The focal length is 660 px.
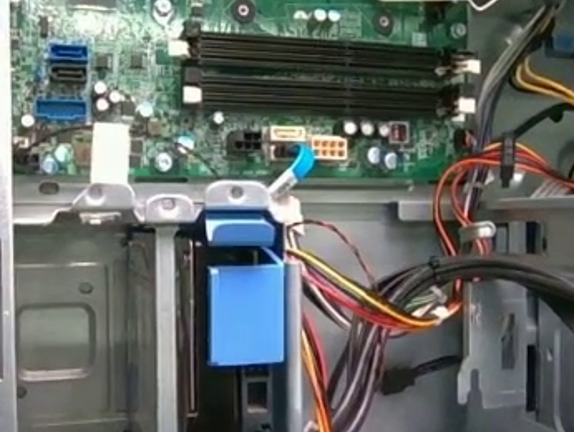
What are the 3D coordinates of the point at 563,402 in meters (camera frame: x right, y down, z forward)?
(0.147, 0.100, 0.358)

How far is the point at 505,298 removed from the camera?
316mm

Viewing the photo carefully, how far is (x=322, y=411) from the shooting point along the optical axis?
263mm

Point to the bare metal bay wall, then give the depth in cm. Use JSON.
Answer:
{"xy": [70, 371], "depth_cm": 30.3}

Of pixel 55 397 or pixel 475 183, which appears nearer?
pixel 55 397

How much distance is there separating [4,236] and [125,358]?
0.594ft

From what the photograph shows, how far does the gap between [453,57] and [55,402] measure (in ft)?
0.852

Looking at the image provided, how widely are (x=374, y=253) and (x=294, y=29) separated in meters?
0.123

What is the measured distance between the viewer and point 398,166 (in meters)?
0.347

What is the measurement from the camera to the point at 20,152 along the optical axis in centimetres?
27.8

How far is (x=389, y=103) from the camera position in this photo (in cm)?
33.7

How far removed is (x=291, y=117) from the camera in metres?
0.325

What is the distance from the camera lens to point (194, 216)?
168 mm

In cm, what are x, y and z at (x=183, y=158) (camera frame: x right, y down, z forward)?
(-4.9, -2.7, 30.8)

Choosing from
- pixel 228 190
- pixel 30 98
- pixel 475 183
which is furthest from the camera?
pixel 475 183

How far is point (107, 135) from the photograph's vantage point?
0.241 meters

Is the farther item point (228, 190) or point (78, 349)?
point (78, 349)

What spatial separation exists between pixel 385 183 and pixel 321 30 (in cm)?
8.6
